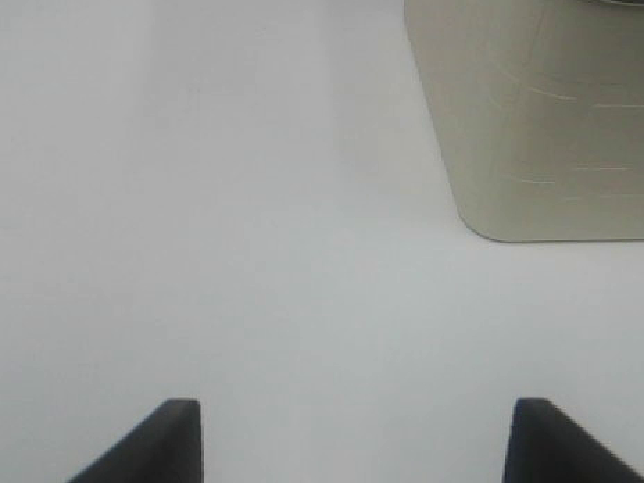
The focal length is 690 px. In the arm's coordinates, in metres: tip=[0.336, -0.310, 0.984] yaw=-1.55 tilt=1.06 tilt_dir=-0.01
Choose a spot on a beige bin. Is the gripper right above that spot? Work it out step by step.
Beige bin: at (593, 100)
Spot straight below the gripper: below the picture
Error right in the picture ≈ 0.139 m
Error up in the picture ≈ 0.260 m
Picture right, in the arm's axes = (cos(yaw), sin(yaw)) = (cos(-1.55), sin(-1.55)) = (0.021, -1.000)
Picture up, in the arm's axes = (-sin(yaw), cos(yaw)) = (1.000, 0.021)
Move = error right × picture right + error up × picture up = 0.139 × (0.021, -1.000) + 0.260 × (1.000, 0.021) = (0.263, -0.134) m
Goal = tip + move = (0.336, -0.310) + (0.263, -0.134) = (0.599, -0.444) m
Length of the move = √(0.263² + (-0.134)²) = 0.295 m
Lined up (within 0.02 m)? 0.295 ≥ 0.02, so no
